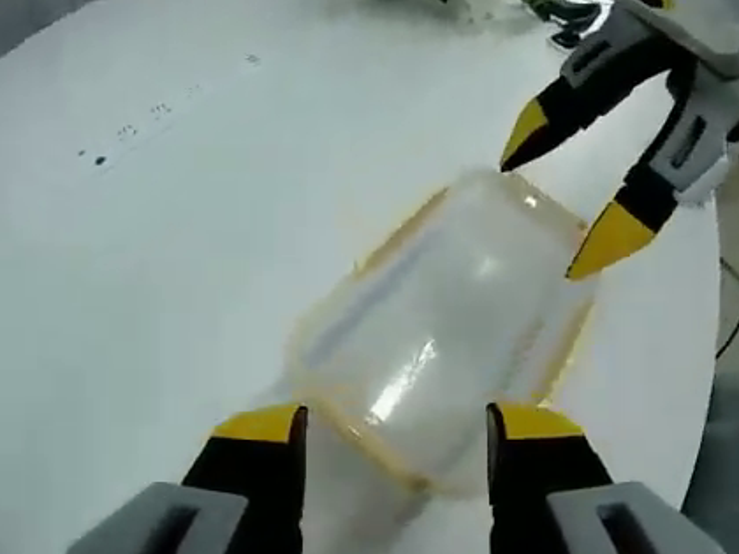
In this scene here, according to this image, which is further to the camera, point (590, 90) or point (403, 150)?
point (403, 150)

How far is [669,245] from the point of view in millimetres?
310

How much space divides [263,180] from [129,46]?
371 millimetres

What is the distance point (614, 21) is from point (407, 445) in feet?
0.88

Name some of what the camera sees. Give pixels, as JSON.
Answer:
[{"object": "clear plastic container", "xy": [437, 326]}, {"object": "white table", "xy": [87, 282]}]

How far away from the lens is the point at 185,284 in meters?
0.23

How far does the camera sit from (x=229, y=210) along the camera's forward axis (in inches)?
10.46

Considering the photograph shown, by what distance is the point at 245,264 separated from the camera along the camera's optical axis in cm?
24.7

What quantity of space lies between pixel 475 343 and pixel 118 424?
0.791 feet

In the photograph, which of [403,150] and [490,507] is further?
[403,150]

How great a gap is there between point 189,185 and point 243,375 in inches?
6.31

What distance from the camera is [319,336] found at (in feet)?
0.75

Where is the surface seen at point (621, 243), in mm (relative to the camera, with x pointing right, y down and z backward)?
(115, -12, -142)

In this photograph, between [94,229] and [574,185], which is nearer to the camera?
[94,229]

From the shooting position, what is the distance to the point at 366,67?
0.38m

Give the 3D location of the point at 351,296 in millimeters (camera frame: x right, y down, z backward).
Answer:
(-12, 13, -246)

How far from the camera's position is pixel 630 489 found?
0.05 m

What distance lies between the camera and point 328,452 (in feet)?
0.65
